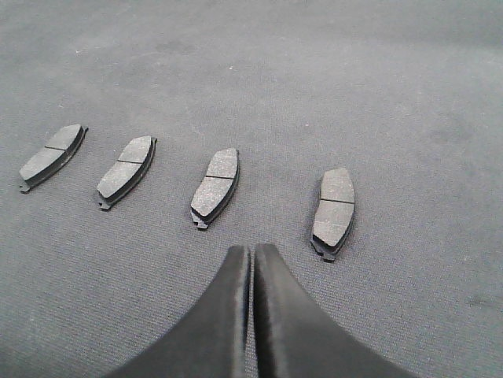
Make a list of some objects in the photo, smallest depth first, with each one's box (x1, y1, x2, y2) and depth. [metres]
gray brake pad: [310, 168, 354, 261]; 0.361 m
gray brake pad: [191, 148, 240, 229]; 0.406 m
gray brake pad: [97, 136, 157, 210]; 0.444 m
gray brake pad: [20, 124, 88, 193]; 0.469 m

